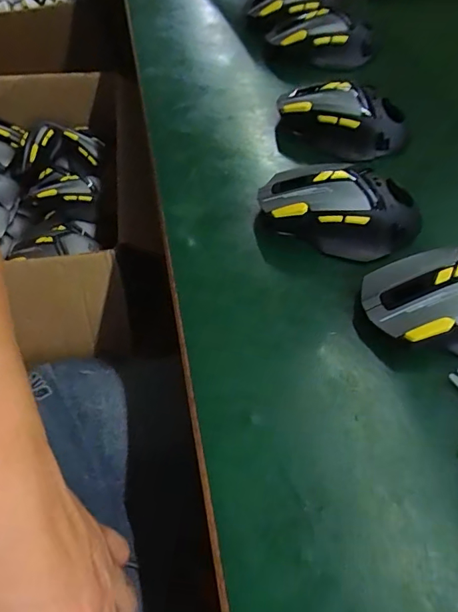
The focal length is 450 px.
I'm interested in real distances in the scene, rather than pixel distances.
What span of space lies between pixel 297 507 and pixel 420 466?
0.07 m

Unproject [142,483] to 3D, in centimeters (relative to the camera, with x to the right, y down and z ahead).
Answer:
(-8.0, 16.5, 42.1)

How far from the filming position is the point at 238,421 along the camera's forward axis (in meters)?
0.26

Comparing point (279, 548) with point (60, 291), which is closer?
point (279, 548)

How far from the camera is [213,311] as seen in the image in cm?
30.2

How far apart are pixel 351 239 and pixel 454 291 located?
7.9cm

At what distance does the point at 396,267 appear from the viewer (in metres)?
0.29

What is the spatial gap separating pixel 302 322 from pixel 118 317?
27.6 centimetres

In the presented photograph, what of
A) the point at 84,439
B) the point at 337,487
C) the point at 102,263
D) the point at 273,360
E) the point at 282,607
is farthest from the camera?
the point at 102,263

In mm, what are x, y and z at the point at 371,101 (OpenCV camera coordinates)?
(115, -166, 366)

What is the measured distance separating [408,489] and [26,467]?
19.2 centimetres

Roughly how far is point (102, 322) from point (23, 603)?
34.2 centimetres

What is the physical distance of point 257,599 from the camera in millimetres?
211

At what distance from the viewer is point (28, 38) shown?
115.1cm

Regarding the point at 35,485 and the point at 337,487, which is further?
the point at 337,487

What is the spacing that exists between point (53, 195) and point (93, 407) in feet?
1.04

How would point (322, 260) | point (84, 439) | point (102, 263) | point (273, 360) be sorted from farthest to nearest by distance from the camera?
point (102, 263), point (84, 439), point (322, 260), point (273, 360)

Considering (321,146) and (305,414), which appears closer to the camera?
(305,414)

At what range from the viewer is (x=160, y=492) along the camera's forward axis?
16.31 inches

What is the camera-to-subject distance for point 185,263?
1.054 feet

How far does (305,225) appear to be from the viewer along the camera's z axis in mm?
318

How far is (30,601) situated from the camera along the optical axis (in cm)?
19.3

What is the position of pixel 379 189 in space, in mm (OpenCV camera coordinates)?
(104, -81, 312)
